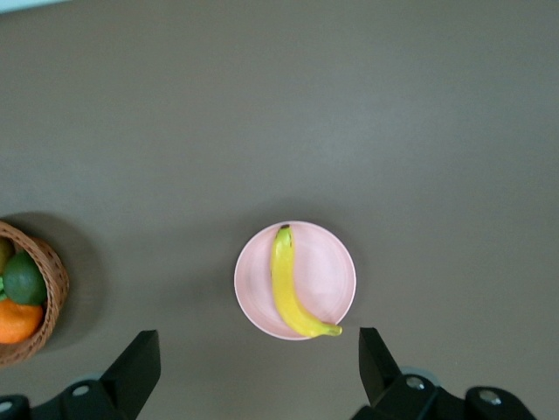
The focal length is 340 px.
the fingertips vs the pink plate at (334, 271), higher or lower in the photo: Lower.
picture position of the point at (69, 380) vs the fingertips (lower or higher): Lower.
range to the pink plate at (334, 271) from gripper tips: 408 millimetres.
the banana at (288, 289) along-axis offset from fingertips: 368 millimetres.
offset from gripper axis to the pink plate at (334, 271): 101 millimetres to the right; 85 millimetres down.
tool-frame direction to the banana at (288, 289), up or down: Down.
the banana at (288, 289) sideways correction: 25 millimetres to the right.
